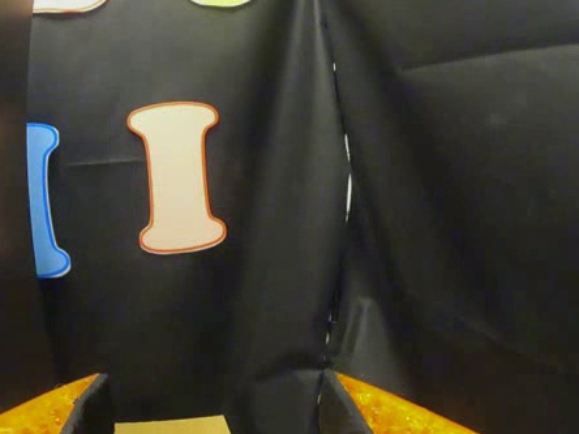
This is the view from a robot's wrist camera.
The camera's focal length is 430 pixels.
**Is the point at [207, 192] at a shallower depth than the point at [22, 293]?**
No

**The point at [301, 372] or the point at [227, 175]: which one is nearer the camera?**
The point at [227, 175]

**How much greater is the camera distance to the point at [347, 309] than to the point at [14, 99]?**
Around 16.5 inches

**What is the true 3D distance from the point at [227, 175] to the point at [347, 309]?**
Around 14.9 inches

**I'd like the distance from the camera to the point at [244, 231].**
Around 31.5 inches

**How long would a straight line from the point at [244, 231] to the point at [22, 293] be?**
Around 17.7 inches

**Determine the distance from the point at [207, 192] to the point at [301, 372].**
Around 19.8 inches

